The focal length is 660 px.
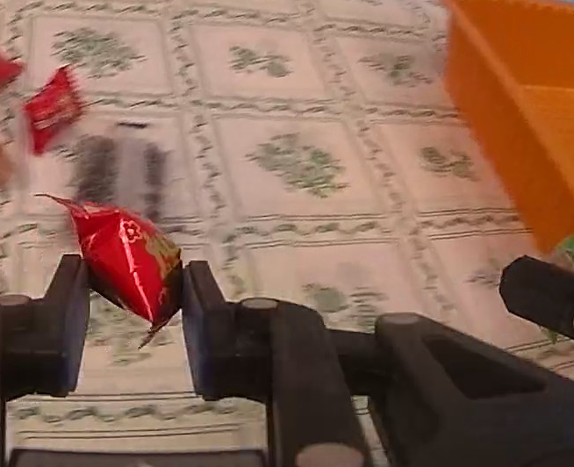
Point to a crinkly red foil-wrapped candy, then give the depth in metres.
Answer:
[130, 262], 0.143 metres

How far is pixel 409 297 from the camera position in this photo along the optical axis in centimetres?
31.7

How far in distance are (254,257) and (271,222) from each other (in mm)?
24

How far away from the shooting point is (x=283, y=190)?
1.106 feet

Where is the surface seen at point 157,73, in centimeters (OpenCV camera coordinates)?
(-7.4, -9.2, 36.6)

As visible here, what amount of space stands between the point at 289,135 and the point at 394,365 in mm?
279

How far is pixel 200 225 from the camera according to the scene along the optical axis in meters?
0.308

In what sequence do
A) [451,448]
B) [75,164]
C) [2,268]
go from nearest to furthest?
[451,448], [2,268], [75,164]

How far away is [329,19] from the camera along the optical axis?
0.455 meters

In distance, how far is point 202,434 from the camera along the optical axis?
24.3 cm

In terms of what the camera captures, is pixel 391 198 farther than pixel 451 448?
Yes

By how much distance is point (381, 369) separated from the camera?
0.334 feet

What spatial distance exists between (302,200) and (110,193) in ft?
0.343

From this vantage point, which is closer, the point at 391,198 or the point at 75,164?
the point at 75,164

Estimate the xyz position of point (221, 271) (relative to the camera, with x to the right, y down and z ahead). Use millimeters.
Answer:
(-29, 17, 294)

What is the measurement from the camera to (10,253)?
0.865 ft

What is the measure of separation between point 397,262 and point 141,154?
5.40 inches

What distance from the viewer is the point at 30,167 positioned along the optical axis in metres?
0.297
